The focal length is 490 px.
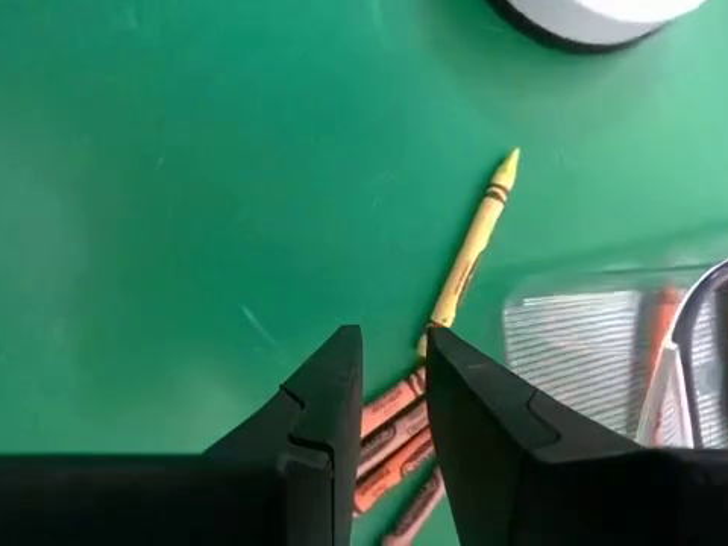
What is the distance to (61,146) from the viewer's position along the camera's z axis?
16.6cm

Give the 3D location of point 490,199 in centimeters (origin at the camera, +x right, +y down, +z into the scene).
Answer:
(5.1, -3.0, 19.9)

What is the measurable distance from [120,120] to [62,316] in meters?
0.071

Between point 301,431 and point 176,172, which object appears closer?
point 301,431

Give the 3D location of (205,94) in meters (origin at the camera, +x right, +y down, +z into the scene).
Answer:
(-0.058, -0.065, 0.177)

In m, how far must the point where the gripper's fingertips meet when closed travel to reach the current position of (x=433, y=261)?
0.095

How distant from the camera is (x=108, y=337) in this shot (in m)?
0.171

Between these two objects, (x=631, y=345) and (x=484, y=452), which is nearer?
(x=484, y=452)

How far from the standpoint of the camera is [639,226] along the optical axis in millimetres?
223

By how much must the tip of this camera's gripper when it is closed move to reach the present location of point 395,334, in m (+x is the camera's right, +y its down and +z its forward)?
(0.004, 0.007, 0.087)

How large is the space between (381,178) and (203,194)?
0.067 metres

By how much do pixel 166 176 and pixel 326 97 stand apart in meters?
0.067

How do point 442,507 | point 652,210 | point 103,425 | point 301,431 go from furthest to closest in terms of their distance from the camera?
1. point 652,210
2. point 442,507
3. point 103,425
4. point 301,431

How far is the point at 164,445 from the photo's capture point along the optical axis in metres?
0.177

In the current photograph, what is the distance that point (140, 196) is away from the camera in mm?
173

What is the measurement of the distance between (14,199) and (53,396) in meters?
0.069

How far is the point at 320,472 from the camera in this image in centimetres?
4.3

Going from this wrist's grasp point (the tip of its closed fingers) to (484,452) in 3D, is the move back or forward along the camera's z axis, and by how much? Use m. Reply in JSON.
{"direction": "back", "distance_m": 0.035}

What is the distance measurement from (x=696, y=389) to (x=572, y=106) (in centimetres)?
14.0

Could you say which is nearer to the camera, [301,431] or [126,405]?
[301,431]

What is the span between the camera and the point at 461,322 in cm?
20.3

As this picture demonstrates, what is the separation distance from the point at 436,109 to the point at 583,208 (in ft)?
0.257

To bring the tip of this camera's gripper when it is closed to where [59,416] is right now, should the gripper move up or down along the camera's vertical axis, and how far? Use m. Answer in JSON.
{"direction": "down", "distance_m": 0.032}

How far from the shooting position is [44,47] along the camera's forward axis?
0.537ft

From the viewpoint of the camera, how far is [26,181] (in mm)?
164

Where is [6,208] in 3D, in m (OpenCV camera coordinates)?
(-0.120, -0.022, 0.162)

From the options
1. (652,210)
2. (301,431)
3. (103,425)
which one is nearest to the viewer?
(301,431)
